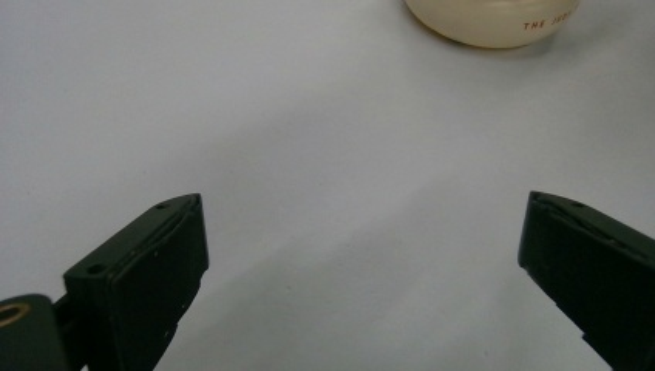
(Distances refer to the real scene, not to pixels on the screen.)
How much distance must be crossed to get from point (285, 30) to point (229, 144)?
0.288 ft

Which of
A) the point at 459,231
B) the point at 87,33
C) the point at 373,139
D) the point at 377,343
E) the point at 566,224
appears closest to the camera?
the point at 566,224

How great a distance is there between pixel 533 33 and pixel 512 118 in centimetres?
5.1

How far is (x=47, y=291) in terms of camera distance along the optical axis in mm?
123

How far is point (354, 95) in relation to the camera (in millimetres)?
176

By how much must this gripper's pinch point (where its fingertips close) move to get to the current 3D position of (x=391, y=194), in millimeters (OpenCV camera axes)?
(18, -4, 33)

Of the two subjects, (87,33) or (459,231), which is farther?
(87,33)

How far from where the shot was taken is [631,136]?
6.49 inches

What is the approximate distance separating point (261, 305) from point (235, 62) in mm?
132

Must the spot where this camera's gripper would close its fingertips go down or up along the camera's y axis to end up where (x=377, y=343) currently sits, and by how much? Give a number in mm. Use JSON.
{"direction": "down", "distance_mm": 48}

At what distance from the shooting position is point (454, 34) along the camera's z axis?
0.613 feet

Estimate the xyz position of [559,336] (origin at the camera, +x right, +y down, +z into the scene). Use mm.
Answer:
(83, 54, 119)

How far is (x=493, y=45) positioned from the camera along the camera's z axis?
0.609 ft

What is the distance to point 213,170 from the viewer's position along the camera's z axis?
0.151 metres

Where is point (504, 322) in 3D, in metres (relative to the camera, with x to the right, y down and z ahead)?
(0.064, 0.050, 0.121)

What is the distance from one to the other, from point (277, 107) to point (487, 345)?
137mm

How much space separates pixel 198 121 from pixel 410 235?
0.373 ft

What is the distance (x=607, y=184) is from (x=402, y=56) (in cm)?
11.9

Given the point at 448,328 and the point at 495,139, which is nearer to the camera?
the point at 448,328

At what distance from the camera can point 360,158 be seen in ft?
0.511

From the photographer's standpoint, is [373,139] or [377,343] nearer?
[377,343]

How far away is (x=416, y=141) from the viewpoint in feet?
0.529

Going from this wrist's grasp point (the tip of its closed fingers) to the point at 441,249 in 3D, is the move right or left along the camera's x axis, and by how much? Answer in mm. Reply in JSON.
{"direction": "right", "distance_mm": 36}

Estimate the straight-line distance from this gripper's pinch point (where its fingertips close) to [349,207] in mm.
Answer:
30

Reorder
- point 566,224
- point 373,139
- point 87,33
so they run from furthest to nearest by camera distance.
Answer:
1. point 87,33
2. point 373,139
3. point 566,224

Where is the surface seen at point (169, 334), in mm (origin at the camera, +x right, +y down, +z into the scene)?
(-33, 31, 70)

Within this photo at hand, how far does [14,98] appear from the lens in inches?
6.68
